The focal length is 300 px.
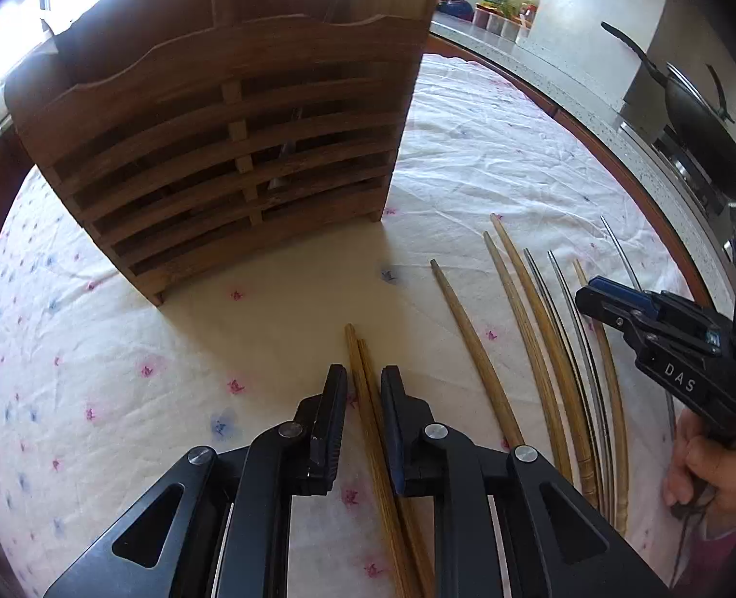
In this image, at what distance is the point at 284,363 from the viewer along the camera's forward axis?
124 mm

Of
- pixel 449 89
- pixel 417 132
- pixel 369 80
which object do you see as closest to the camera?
pixel 369 80

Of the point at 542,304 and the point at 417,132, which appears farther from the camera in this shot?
the point at 417,132

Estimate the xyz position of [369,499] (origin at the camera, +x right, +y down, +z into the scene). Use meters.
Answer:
(0.001, 0.082, 0.101)

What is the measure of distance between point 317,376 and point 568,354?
5.60 inches

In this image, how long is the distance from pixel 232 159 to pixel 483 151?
8.72 inches

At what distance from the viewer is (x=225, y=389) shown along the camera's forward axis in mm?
114

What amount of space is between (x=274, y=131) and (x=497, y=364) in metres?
0.143

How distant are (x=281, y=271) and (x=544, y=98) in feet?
1.707

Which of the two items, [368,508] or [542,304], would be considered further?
[542,304]

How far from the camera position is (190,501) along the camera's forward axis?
49 mm

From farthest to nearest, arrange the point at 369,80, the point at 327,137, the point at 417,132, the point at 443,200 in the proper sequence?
the point at 417,132 > the point at 443,200 > the point at 327,137 > the point at 369,80

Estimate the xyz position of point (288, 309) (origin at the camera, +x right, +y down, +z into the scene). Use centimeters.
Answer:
(-3.7, 0.5, 13.6)

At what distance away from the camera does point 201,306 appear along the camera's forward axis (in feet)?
0.426

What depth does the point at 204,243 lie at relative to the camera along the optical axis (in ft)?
0.386

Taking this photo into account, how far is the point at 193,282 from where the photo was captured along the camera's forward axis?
0.135 m

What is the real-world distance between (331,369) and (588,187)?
332 mm

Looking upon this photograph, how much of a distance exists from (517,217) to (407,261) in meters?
0.103

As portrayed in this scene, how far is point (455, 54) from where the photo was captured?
0.464 m

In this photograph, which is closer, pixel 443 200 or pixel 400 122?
pixel 400 122

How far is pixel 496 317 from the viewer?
5.91 inches

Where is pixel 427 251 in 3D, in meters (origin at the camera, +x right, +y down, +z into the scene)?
(0.034, -0.027, 0.164)

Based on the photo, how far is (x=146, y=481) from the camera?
0.085 m
